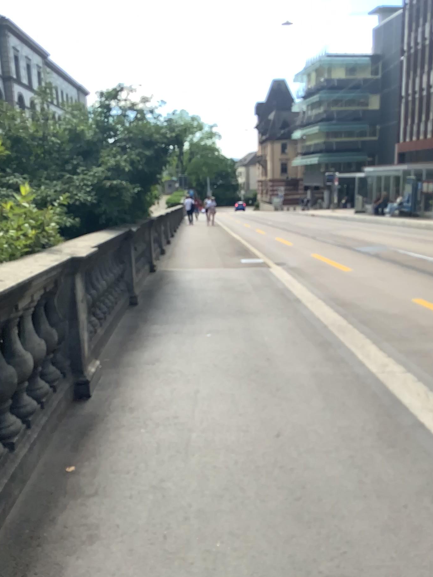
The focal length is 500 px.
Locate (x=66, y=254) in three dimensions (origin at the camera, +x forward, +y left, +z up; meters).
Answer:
(3.38, 1.02, 0.23)

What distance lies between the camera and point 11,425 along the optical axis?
2406mm

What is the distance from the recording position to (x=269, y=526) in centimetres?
217

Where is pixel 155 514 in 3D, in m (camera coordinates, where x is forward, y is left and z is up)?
(2.25, 0.27, -1.02)

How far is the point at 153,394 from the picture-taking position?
11.9 feet

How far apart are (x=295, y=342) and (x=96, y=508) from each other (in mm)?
2789

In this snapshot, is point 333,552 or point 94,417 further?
point 94,417

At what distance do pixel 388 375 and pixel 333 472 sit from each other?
1.59 m

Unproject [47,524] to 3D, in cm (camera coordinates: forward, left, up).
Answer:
(221, 74, -104)

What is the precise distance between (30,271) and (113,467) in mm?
1145

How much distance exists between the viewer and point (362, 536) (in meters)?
2.11

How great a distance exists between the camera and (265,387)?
12.2 feet

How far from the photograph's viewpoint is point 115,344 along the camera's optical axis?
4805mm

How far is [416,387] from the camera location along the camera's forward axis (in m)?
3.76

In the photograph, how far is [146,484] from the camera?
8.21 ft

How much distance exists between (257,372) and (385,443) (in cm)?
130

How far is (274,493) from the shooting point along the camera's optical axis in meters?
2.42

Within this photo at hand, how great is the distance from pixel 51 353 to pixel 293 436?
1584mm

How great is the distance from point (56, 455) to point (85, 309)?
1263 millimetres
